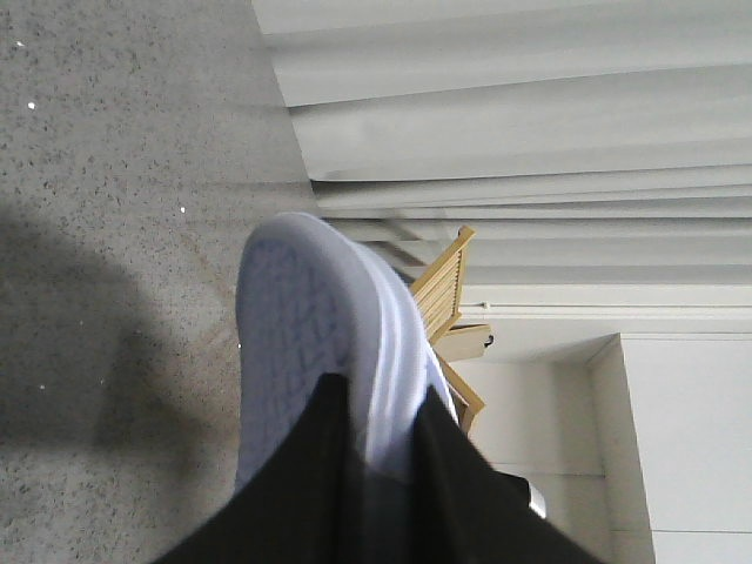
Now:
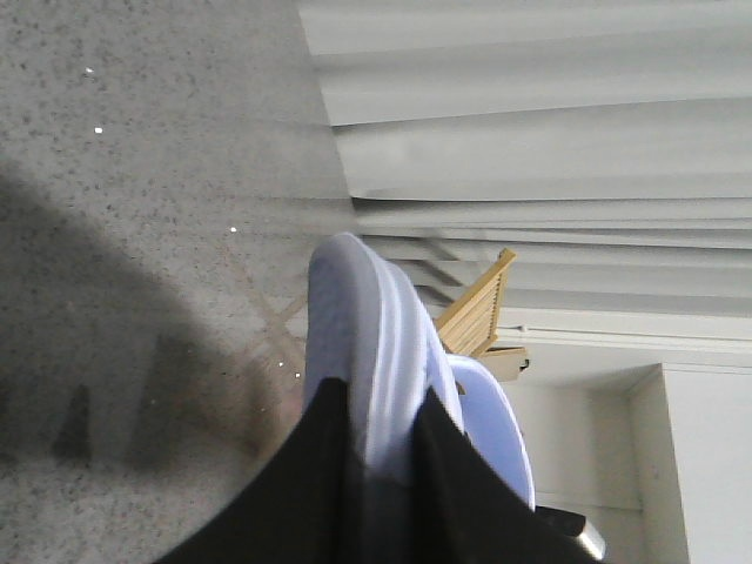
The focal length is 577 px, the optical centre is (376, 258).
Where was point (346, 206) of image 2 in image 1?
[304, 187]
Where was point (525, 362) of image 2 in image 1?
[489, 338]
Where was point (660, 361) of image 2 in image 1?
[619, 331]
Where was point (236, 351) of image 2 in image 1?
[192, 333]
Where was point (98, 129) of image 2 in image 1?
[31, 105]
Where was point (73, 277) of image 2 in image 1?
[9, 256]
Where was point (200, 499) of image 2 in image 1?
[157, 479]
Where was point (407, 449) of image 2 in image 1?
on the gripper
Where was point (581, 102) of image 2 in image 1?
[532, 79]
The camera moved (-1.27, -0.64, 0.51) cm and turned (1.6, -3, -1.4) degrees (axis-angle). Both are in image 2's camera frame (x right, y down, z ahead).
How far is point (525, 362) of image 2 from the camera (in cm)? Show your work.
In image 1: (489, 338)
Lens distortion: small
Without the rotation = (489, 338) rotated by (-1.6, 3, 1.4) degrees = (519, 359)
Disparity in x = 519 - 525 = -6 px, too small to triangulate
Depth ~ 168.9 cm
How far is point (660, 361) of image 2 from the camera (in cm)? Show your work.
In image 1: (619, 331)
Lens distortion: small
Without the rotation = (619, 331) rotated by (-1.6, 3, 1.4) degrees = (654, 356)
Disparity in x = 654 - 660 = -6 px, too small to triangulate
Depth ~ 152.6 cm
